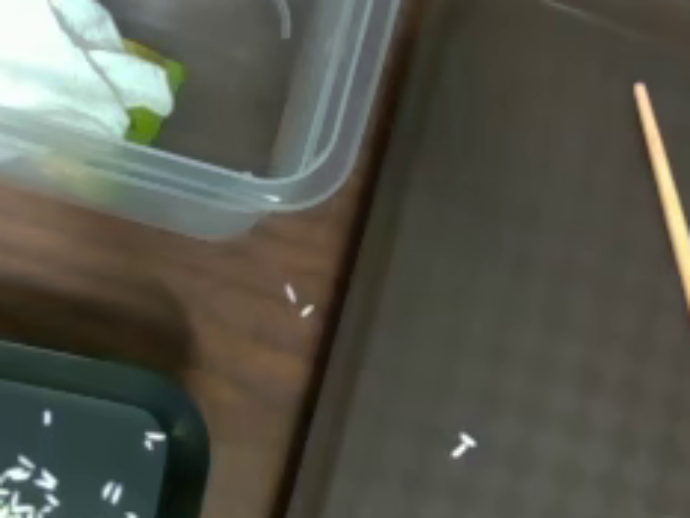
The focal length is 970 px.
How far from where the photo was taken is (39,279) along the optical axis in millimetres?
328

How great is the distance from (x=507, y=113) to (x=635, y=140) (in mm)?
52

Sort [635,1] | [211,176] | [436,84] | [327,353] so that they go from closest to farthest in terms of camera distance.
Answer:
1. [211,176]
2. [327,353]
3. [436,84]
4. [635,1]

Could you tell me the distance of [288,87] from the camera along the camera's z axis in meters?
0.364

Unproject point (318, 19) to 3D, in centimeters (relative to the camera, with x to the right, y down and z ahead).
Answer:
(-1.1, -8.8, 35.7)

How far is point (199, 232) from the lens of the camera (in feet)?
1.102

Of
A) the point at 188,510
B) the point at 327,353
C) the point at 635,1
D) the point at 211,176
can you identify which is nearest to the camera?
the point at 211,176

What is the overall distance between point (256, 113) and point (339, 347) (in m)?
0.092

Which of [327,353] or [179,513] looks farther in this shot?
[327,353]

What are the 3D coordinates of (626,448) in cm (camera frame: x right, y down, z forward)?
(10.1, 7.0, 36.8)

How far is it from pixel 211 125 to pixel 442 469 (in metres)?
0.150

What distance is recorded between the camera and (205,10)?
362 millimetres

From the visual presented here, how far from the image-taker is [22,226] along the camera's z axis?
1.085 ft

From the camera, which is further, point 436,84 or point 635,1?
point 635,1

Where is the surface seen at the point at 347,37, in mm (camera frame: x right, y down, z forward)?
(0, -65, 287)

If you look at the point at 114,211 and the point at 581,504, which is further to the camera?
the point at 581,504

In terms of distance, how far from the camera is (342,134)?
0.858 feet

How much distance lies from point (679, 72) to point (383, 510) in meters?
0.211

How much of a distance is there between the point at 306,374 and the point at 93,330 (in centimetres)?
7.8

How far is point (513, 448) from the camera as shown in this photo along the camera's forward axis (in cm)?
35.7

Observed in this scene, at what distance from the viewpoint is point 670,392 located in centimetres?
37.6

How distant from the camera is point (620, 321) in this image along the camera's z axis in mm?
377
